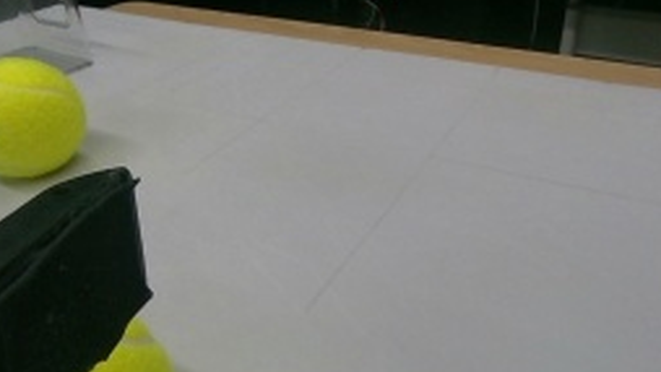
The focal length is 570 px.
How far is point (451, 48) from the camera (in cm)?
52.0
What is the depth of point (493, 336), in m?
0.217
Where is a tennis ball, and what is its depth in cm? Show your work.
Location: (16, 105)
Edges: (16, 58), (16, 175)
Size in the image = 175 - 58 = 117 px
True size ≈ 6.2 cm
Depth = focal length * true size / size in the image = 570 * 6.2 / 117 = 30.2 cm
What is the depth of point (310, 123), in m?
0.371
